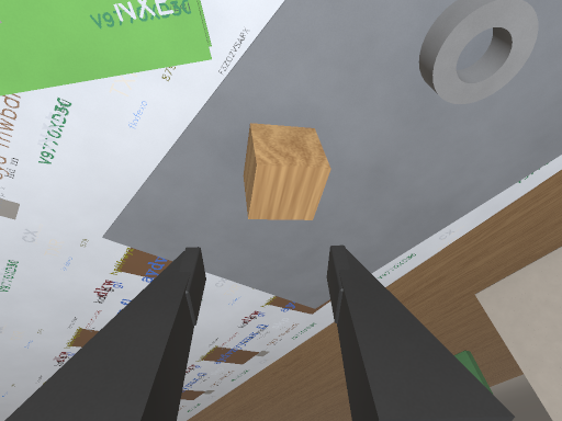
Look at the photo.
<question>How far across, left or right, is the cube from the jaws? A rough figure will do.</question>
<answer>1 cm right, approximately.</answer>
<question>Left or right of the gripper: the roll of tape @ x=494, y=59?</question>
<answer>For the roll of tape, it's right.</answer>
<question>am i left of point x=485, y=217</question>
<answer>Yes</answer>
